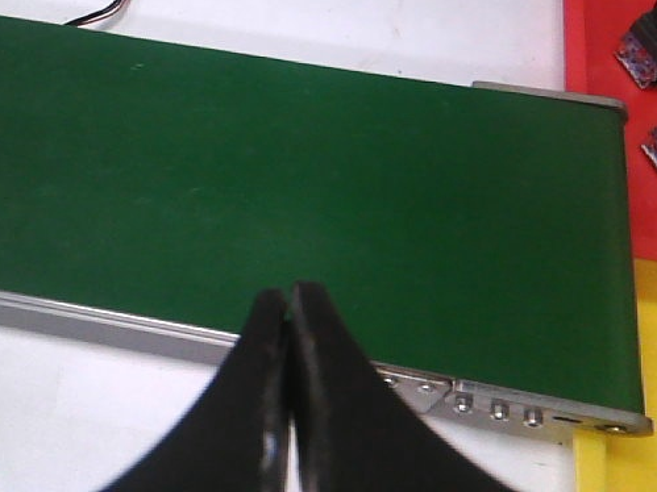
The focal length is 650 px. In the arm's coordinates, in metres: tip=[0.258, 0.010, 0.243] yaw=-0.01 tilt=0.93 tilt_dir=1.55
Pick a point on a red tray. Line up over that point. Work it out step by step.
Red tray: at (643, 213)
Spot straight below the gripper: (297, 468)
Error right in the image ≈ 0.201 m
Error up in the image ≈ 0.138 m
Image right, in the arm's axes = (cos(yaw), sin(yaw)) = (cos(-0.01), sin(-0.01)) = (1.000, -0.010)
Image up, in the arm's axes = (-sin(yaw), cos(yaw)) = (0.010, 1.000)
Move = error right · image right + error up · image up = 0.201 · (1.000, -0.010) + 0.138 · (0.010, 1.000) = (0.202, 0.136) m
Target = tip + move = (0.258, 0.010) + (0.202, 0.136) = (0.460, 0.146) m
Distance to move = √(0.202² + 0.136²) = 0.244 m
Lined up already (within 0.02 m)? 0.244 ≥ 0.02, so no
